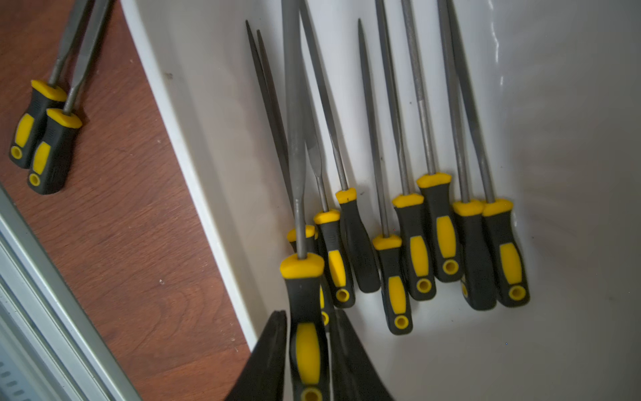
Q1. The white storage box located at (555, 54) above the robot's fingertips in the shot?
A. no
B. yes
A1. B. yes

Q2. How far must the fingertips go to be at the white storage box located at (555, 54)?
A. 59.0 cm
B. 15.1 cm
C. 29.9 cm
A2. B. 15.1 cm

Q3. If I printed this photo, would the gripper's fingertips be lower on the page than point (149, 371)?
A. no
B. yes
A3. A. no

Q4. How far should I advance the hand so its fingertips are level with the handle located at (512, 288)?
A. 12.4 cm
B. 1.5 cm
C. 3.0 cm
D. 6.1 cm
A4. C. 3.0 cm

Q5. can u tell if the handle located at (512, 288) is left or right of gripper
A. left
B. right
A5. B. right

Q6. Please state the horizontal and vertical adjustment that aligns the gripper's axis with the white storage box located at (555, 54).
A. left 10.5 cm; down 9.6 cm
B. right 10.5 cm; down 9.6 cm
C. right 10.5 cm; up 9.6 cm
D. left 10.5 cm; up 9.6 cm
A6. C. right 10.5 cm; up 9.6 cm

